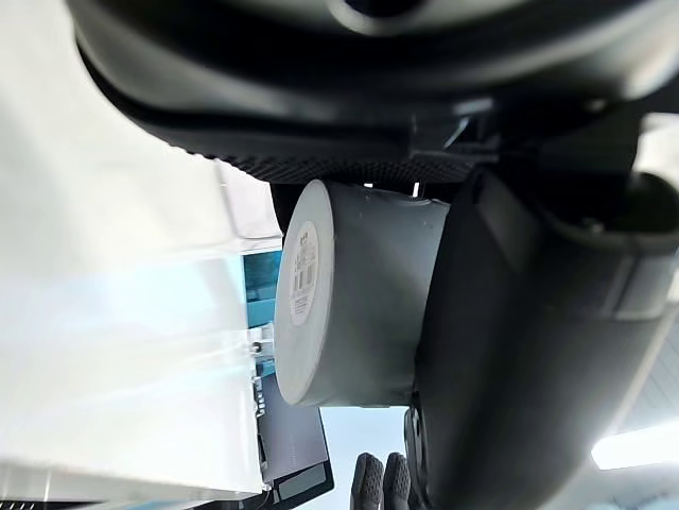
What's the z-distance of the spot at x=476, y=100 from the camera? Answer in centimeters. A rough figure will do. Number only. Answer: 4
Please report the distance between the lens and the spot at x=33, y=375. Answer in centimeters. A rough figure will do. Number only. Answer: 13
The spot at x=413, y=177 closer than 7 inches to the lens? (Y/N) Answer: Y
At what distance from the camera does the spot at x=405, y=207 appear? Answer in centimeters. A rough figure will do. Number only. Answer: 8
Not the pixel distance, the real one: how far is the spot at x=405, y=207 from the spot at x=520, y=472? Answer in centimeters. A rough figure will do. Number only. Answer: 6
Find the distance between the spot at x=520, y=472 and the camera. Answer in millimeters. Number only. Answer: 52
